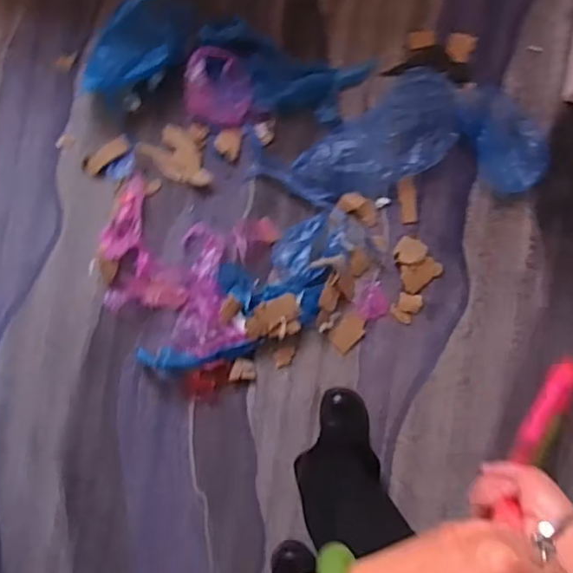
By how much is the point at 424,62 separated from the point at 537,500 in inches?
39.12

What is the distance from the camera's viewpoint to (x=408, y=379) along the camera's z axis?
1.22 metres

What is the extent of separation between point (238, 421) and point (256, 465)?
100 millimetres

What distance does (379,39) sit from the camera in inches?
48.14

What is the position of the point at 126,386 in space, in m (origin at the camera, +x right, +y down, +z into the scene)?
(-0.337, 0.211, 1.230)

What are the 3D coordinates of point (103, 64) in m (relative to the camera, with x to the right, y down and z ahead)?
(-0.373, -0.453, 1.194)

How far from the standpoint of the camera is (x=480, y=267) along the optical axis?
120.4 centimetres

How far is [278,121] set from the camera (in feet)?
3.98

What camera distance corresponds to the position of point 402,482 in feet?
3.94

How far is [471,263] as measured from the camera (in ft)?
3.95

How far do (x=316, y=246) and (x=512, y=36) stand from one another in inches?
23.02

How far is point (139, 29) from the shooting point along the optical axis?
1.18 metres

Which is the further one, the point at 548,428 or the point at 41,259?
the point at 41,259

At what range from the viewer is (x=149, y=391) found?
1.23m

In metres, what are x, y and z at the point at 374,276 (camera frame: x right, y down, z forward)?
(0.184, -0.021, 1.217)

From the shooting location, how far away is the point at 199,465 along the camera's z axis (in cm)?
123.4

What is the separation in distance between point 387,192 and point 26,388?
2.903ft

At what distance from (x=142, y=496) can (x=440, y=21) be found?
1.17 meters

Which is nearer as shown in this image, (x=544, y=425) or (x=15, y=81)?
(x=544, y=425)

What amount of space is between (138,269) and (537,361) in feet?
2.75

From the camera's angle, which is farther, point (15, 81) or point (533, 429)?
point (15, 81)
